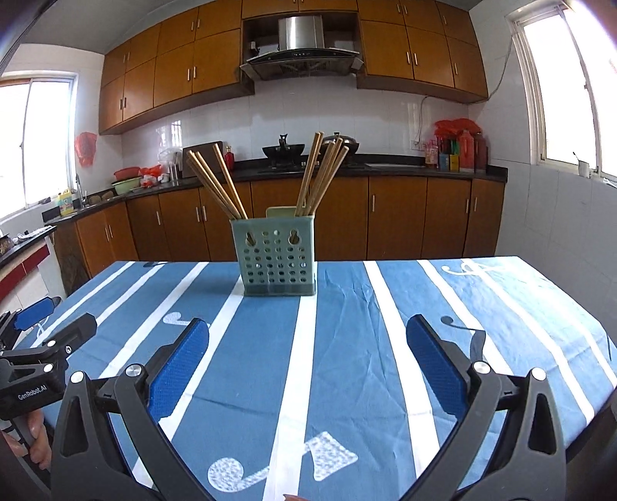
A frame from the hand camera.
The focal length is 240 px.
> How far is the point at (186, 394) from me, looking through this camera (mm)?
218 mm
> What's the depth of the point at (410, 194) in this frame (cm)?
148.1 cm
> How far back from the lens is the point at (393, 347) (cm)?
29.0 cm
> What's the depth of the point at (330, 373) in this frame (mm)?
259 mm
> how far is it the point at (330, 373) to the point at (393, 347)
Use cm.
9.6 cm
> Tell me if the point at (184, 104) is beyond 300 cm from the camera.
no
